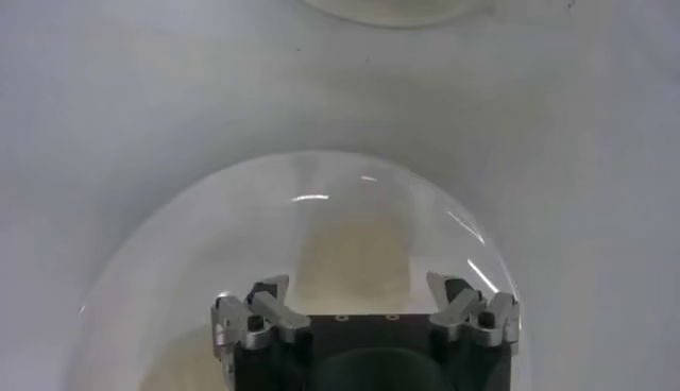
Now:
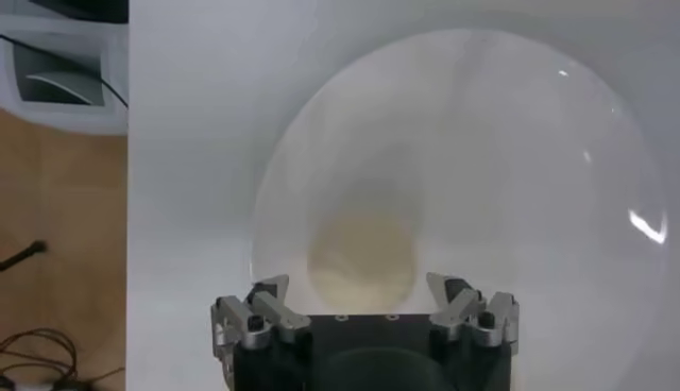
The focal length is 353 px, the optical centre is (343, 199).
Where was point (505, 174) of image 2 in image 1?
[371, 287]
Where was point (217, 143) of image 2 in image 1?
[41, 257]
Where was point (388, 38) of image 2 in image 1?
[245, 145]
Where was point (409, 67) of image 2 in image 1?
[262, 180]
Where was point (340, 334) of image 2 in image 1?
on the gripper
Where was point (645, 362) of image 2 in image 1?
out of view
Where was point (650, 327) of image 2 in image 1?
out of view
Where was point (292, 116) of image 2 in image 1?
[134, 227]
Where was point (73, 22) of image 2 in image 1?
out of view
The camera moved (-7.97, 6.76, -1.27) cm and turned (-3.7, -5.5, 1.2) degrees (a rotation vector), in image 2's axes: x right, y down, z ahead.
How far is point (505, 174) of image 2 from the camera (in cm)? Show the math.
In image 1: (371, 287)
Lens distortion: small
With the camera's turn undone = (371, 287) rotated by (3.7, 5.5, -1.2) degrees = (406, 263)
Parallax in x = 406 − 505 = -99 px
Pixels from centre = 406 − 343 = 63 px
Depth = (focal length × move right − pixels from centre × move ahead) ÷ parallax = (353 × (-7.97) − 63 × (-1.27)) ÷ (-99) = (-2813.41 − (-80.01)) ÷ (-99) = -2733.4 ÷ (-99) = 27.6 cm
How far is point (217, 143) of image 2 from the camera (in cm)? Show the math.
In image 1: (41, 257)
Lens distortion: small
With the camera's turn undone = (41, 257) rotated by (3.7, 5.5, -1.2) degrees = (99, 236)
Parallax in x = 99 − 217 = -118 px
Pixels from centre = 99 − 343 = -244 px
Depth = (focal length × move right − pixels from centre × move ahead) ÷ parallax = (353 × (-7.97) − (-244) × (-1.27)) ÷ (-118) = (-2813.41 − 309.88) ÷ (-118) = -3123.29 ÷ (-118) = 26.5 cm
